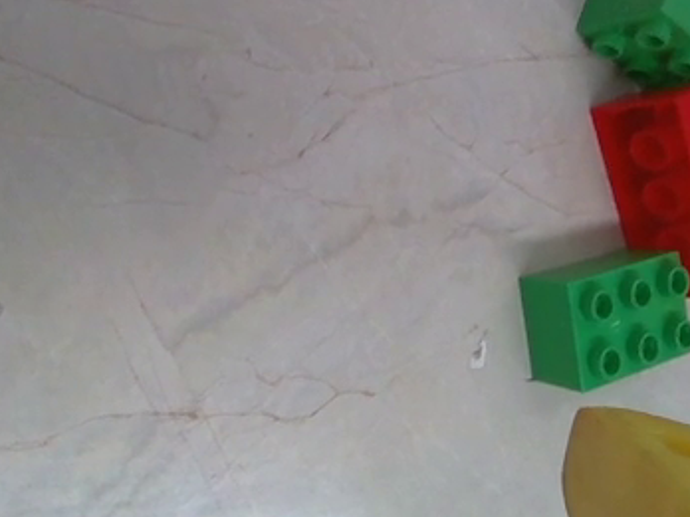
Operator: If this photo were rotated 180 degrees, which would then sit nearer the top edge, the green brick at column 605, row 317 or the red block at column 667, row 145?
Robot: The green brick.
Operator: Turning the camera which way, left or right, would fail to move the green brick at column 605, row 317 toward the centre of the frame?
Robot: Left.
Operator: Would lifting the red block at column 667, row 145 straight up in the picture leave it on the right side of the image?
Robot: Yes.
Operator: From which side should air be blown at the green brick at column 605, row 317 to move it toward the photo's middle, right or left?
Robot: Right.
